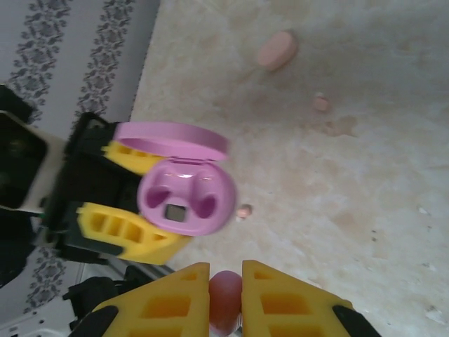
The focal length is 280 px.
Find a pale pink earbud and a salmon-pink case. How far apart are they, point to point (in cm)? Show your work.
Pale pink earbud: at (320, 103), depth ~ 35.5 cm
Salmon-pink case: at (277, 49), depth ~ 39.9 cm
Difference across the image ~ 10.1 cm
Depth difference = 39.9 - 35.5 = 4.4 cm
Total distance = sqrt(difference across the image**2 + depth difference**2) = sqrt(10.1**2 + 4.4**2) = 11.0 cm
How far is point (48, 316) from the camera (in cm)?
36.8
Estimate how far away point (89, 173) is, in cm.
18.6
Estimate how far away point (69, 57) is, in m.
0.62
